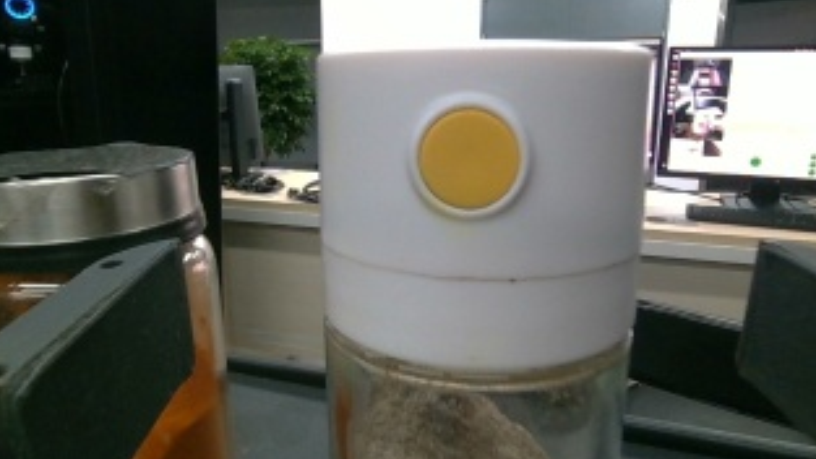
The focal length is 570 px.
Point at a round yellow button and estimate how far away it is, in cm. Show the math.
Position in the image: (470, 149)
Opposite edges: (434, 123), (506, 195)
Size in the image = √((506 - 434)² + (195 - 123)²) = 102 px
Actual size ≈ 1.6 cm
Depth = focal length × actual size / size in the image = 570 × 1.6 / 102 = 8.9 cm
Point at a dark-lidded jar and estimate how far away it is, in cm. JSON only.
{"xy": [48, 209], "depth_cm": 12.8}
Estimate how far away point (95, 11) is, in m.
1.306
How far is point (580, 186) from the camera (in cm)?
9.0
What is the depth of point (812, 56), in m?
1.432
